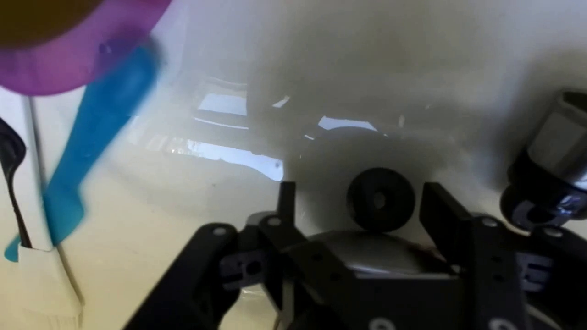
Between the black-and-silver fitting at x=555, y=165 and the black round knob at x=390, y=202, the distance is 6.7 centimetres.
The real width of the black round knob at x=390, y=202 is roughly 3.3 centimetres.
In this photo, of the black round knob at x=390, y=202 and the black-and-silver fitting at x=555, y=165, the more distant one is the black round knob.
